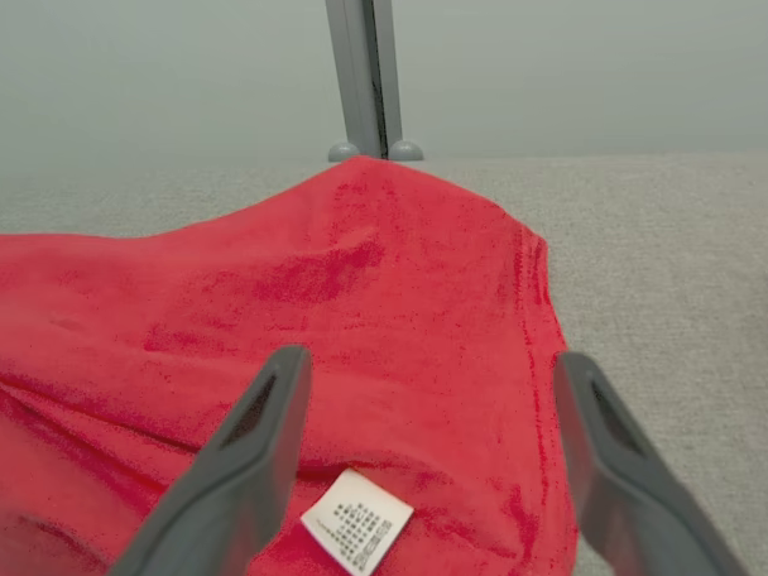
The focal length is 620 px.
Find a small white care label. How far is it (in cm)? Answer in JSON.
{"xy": [358, 522], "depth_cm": 18.4}
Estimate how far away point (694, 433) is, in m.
0.222
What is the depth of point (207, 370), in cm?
19.9
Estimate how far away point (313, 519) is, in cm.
18.1
